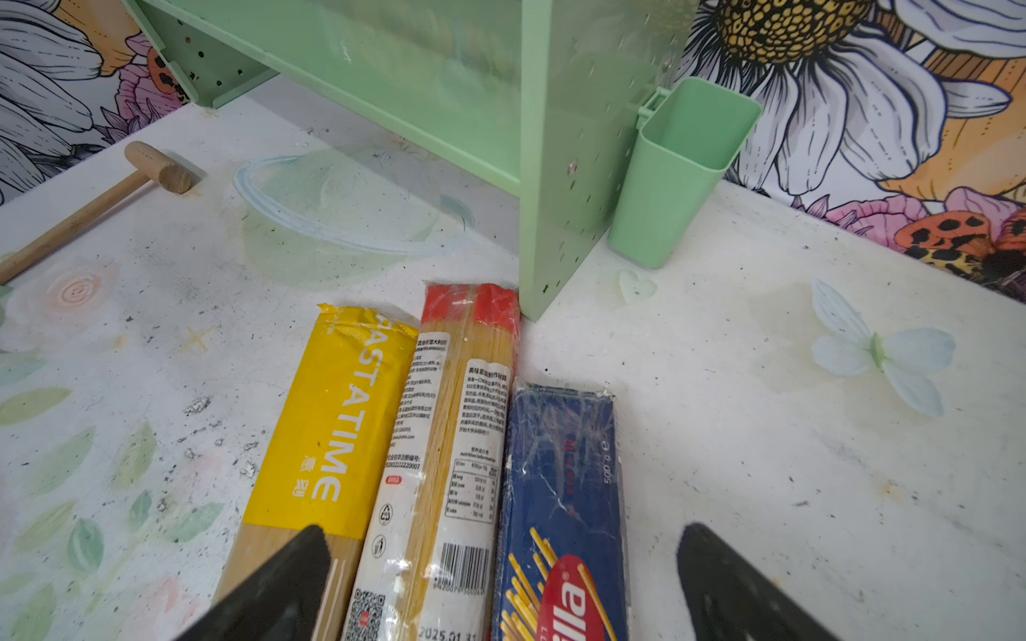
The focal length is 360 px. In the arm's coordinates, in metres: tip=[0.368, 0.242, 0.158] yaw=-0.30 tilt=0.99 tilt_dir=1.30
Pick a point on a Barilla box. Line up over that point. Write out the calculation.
Barilla box: pixel (561, 570)
Going straight down, the gripper lands at: (506, 550)
Error right in the image: about 0.028 m
Error up in the image: about -0.009 m
Image right, in the arm's axes = (cos(yaw), sin(yaw)) = (cos(-0.30), sin(-0.30)) = (0.955, -0.296)
Image up, in the arm's axes = (-sin(yaw), cos(yaw)) = (0.296, 0.955)
Move = error right * image right + error up * image up = 0.028 * (0.955, -0.296) + (-0.009) * (0.296, 0.955) = (0.024, -0.017) m
Target = tip + move = (0.368, 0.242) + (0.024, -0.017) = (0.392, 0.225) m
Length of the move = sqrt(0.024^2 + (-0.017)^2) = 0.029 m
Lined up already (within 0.02 m)? 0.029 >= 0.02, so no
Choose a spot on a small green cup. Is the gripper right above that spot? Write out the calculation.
Small green cup: pixel (696, 130)
Going straight down, the gripper lands at: (506, 550)
Error right in the image: about 0.156 m
Error up in the image: about 0.273 m
Image right, in the arm's axes = (cos(yaw), sin(yaw)) = (cos(-0.30), sin(-0.30)) = (0.955, -0.296)
Image up, in the arm's axes = (-sin(yaw), cos(yaw)) = (0.296, 0.955)
Move = error right * image right + error up * image up = 0.156 * (0.955, -0.296) + 0.273 * (0.296, 0.955) = (0.230, 0.215) m
Target = tip + move = (0.368, 0.242) + (0.230, 0.215) = (0.598, 0.457) m
Length of the move = sqrt(0.230^2 + 0.215^2) = 0.315 m
Lined up (within 0.02 m)? 0.315 >= 0.02, so no
